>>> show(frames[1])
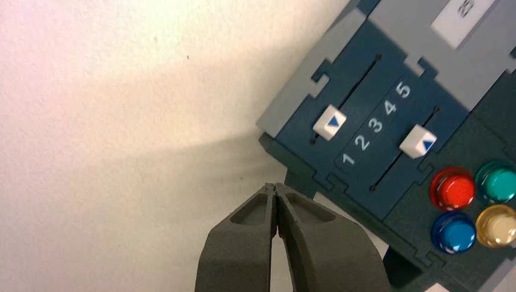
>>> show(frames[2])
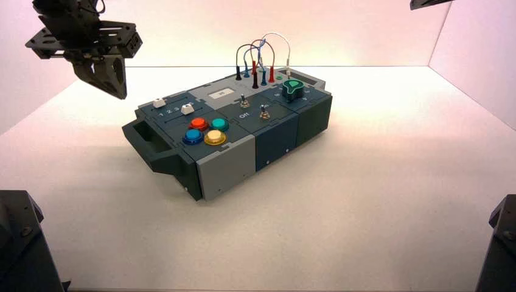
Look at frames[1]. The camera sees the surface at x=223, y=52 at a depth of 251 millimeters.
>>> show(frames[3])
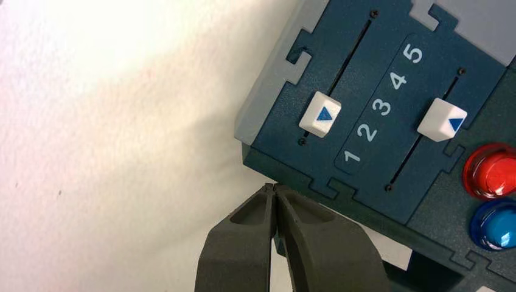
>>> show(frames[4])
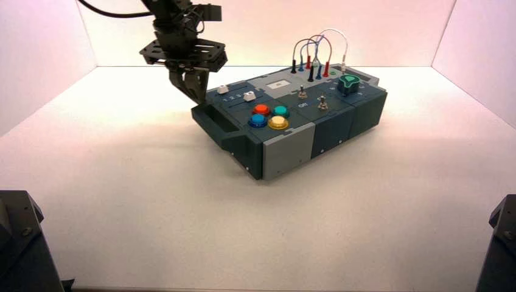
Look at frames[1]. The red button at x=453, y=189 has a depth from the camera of 181 millimeters.
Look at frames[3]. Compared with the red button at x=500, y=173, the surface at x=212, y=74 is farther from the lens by 72 millimeters.
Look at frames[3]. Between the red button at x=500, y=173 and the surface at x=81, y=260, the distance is 314 millimeters.
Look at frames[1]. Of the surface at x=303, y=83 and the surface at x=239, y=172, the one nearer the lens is the surface at x=303, y=83.
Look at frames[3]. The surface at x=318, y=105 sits 125 millimeters from the camera.
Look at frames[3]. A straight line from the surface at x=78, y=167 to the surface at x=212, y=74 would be 135 millimeters long.
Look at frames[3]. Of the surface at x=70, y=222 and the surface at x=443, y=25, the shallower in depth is the surface at x=443, y=25.
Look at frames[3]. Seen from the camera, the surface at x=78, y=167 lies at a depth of 217 millimeters.
